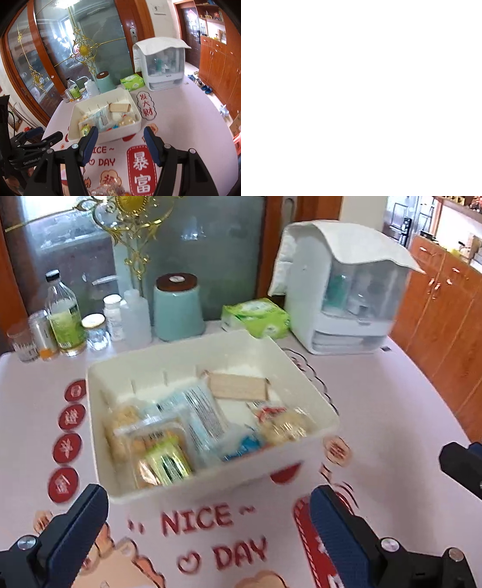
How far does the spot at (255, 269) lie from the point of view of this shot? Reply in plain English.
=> The depth is 62.8 cm.
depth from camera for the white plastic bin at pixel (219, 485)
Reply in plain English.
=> Estimated at 31.5 cm.
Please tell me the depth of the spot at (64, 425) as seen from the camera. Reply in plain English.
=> The depth is 38.2 cm.
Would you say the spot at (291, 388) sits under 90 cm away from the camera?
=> Yes
